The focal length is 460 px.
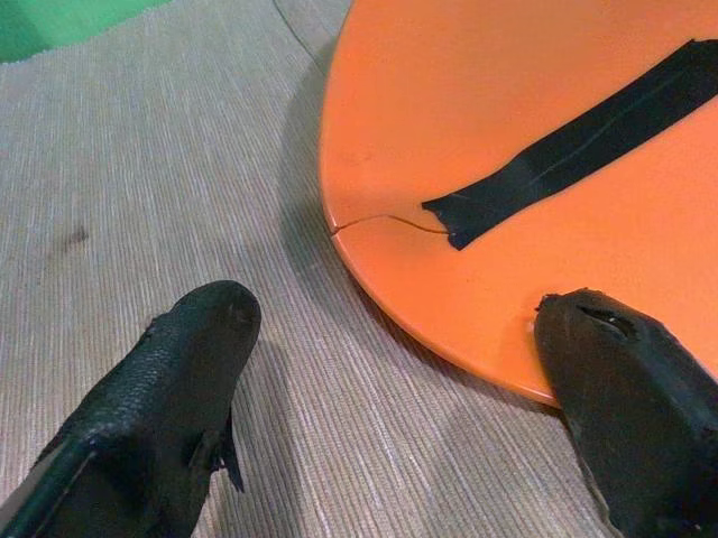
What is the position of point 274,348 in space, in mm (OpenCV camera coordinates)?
(-22, 20, 118)

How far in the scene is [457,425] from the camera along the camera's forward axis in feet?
0.328

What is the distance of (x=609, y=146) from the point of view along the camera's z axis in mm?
128

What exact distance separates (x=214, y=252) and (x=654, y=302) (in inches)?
4.62

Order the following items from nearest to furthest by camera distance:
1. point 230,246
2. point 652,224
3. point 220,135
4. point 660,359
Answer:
point 660,359 → point 652,224 → point 230,246 → point 220,135

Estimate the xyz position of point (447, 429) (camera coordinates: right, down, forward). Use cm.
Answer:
(1.9, 3.5, 10.0)

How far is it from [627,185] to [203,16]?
0.690 ft

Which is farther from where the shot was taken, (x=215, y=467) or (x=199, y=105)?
(x=199, y=105)

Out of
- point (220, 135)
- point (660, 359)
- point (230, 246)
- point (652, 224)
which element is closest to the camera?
point (660, 359)

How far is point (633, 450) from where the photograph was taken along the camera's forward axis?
7.1 centimetres

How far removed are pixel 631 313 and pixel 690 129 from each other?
7.9 centimetres

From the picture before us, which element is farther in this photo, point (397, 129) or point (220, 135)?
point (220, 135)

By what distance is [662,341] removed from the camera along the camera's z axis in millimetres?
72

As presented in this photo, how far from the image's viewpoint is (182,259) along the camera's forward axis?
0.140 metres

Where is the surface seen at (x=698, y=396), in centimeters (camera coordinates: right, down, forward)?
(4.7, 1.7, 6.3)

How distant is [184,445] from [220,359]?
0.055ft

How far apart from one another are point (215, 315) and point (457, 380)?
56mm

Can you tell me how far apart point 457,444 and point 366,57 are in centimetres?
11.4

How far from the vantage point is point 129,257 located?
145 mm

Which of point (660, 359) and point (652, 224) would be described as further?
point (652, 224)

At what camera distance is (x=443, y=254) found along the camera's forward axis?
11.7cm

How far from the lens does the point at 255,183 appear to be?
154mm

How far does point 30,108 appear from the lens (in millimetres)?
208
